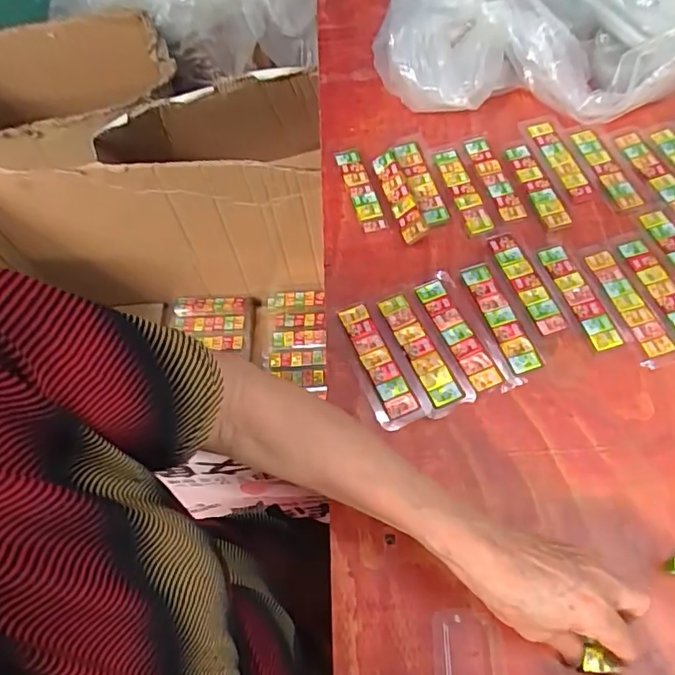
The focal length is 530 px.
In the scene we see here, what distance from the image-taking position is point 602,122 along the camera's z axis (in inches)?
24.06

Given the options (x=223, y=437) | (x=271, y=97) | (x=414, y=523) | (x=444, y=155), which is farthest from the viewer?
(x=271, y=97)

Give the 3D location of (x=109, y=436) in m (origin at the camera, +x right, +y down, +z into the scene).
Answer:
(-0.119, 0.053, 0.284)

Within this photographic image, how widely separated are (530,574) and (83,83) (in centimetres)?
170.3

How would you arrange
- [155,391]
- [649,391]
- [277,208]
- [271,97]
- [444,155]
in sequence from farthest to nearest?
[271,97] > [277,208] > [444,155] > [649,391] > [155,391]

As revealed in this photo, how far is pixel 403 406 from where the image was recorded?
1.448ft

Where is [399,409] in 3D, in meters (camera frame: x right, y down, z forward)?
(0.053, 0.062, 0.438)

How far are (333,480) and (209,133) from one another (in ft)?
3.45

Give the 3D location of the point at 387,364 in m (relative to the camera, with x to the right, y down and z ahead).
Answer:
(0.045, 0.025, 0.466)

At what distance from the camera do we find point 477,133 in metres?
0.63

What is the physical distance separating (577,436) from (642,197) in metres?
0.28

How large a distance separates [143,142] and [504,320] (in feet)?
2.95

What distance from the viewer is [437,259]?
53.2 cm

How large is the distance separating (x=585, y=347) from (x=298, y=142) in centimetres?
90.6

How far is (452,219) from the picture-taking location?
55.5 centimetres

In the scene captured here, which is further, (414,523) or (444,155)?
(444,155)

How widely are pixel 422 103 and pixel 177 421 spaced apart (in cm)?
46.9

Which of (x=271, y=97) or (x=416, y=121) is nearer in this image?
(x=416, y=121)

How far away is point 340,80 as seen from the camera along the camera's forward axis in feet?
2.31

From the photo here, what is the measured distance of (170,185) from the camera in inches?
30.63

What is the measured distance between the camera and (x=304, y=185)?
0.76 m

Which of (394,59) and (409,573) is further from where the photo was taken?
(394,59)

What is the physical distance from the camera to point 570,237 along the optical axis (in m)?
0.53
